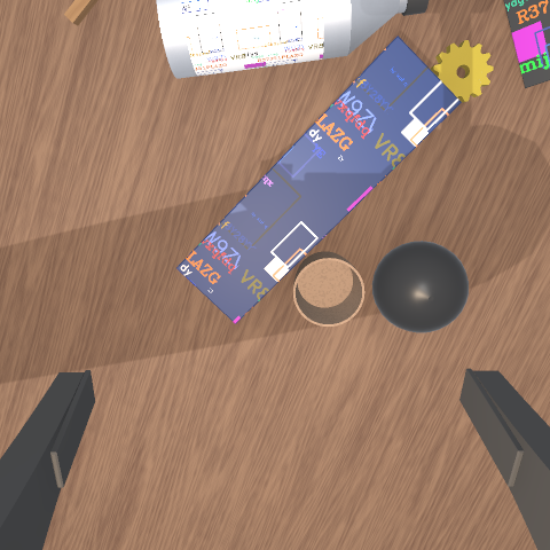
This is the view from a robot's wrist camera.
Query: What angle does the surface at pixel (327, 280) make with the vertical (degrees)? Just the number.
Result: 90
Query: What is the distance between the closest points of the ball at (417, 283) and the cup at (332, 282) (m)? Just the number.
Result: 0.007
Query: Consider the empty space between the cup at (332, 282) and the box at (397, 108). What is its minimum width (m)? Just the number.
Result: 0.010
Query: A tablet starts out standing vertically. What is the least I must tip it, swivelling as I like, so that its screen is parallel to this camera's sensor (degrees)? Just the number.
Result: 78
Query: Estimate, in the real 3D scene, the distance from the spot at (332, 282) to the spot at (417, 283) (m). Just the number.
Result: 0.079
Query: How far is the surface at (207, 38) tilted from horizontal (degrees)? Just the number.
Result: 32
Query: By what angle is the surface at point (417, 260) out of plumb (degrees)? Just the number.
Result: 41
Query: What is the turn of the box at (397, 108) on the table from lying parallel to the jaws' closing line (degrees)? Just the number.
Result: 46
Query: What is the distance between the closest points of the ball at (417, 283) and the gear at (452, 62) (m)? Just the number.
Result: 0.102
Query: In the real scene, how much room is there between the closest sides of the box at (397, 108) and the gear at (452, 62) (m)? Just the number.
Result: 0.010
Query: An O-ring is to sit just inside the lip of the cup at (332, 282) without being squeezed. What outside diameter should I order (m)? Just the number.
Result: 0.048
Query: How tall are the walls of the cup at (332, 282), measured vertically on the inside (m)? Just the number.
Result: 0.038
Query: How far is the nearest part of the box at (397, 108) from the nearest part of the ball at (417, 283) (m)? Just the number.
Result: 0.047
